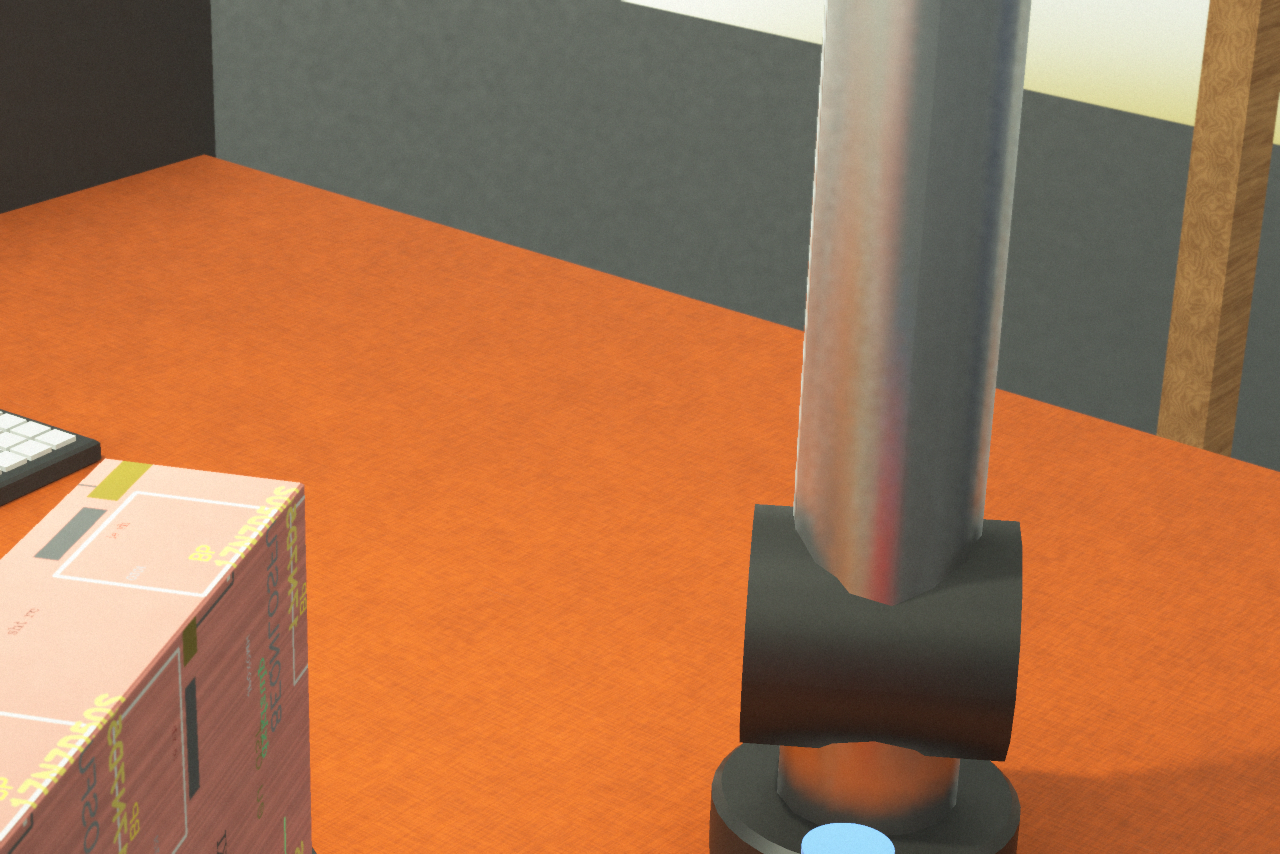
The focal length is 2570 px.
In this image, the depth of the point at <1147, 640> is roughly 130 cm.
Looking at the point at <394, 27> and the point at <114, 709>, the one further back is the point at <394, 27>.
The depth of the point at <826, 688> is 101 cm.
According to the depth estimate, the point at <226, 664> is 63 cm from the camera.
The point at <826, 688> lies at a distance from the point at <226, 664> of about 42 cm.
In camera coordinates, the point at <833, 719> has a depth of 102 cm.
